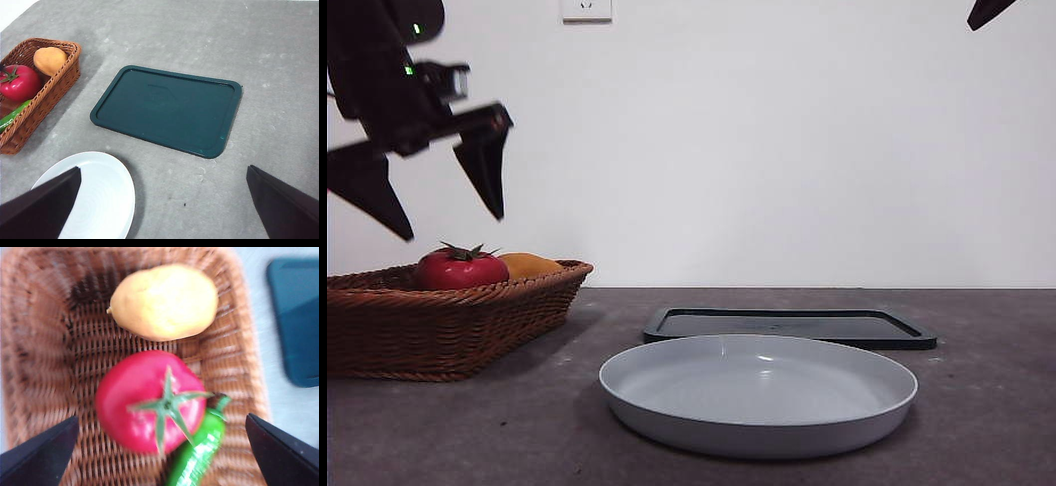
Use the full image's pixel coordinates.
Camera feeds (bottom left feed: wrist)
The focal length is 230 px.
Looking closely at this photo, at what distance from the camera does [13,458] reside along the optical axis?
8.1 centimetres

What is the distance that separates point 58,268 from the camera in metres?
0.188

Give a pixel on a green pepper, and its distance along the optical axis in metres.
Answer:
(199, 448), 0.194 metres

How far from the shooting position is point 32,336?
0.570 feet

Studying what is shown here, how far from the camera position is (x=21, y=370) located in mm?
160

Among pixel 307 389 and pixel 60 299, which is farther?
pixel 307 389

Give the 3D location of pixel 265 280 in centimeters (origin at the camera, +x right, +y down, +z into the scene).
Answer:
(12.3, -10.4, 27.4)

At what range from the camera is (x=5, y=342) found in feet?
0.511

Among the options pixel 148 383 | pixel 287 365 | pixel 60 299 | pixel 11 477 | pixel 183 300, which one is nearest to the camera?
pixel 11 477

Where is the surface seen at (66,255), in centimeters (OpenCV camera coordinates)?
(-7.6, -8.8, 17.9)

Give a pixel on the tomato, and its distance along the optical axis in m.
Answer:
(147, 401), 0.148 m

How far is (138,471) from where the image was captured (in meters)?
0.213

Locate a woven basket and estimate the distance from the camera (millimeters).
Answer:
(45, 347), 185 millimeters

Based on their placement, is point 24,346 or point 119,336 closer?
point 24,346

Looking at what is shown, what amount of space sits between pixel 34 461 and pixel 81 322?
156mm

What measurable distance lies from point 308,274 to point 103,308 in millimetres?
255

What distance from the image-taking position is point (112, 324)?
0.222 metres

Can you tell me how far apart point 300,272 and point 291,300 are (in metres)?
0.041

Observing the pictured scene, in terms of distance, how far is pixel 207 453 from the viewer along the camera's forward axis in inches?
7.70

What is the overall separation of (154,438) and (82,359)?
109mm
